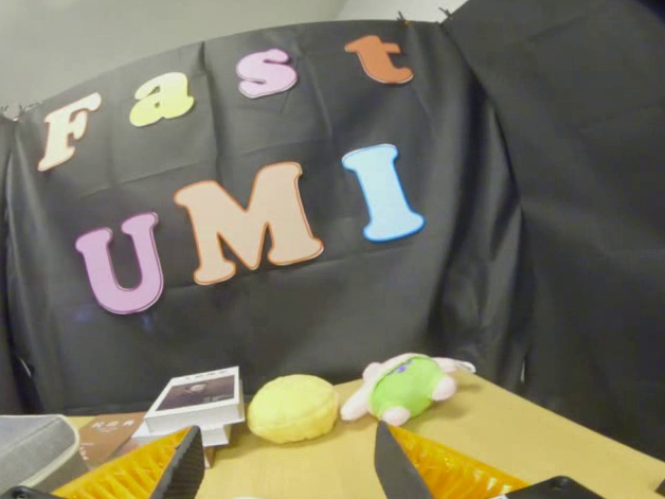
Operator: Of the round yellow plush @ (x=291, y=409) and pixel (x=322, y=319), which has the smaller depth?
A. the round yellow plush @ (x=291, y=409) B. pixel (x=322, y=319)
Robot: A
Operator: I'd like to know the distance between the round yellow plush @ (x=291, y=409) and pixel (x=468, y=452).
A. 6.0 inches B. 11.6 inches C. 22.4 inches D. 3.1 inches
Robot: B
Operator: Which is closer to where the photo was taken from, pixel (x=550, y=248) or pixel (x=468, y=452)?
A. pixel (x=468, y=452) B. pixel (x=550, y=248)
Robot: A
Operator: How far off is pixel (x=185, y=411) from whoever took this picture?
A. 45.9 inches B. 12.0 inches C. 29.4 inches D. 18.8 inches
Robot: D
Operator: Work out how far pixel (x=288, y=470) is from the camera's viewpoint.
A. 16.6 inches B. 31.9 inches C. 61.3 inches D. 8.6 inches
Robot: A
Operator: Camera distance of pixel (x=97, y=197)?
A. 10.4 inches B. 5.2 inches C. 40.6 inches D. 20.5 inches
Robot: C
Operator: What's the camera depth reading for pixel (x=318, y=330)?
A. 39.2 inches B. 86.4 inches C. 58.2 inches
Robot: A
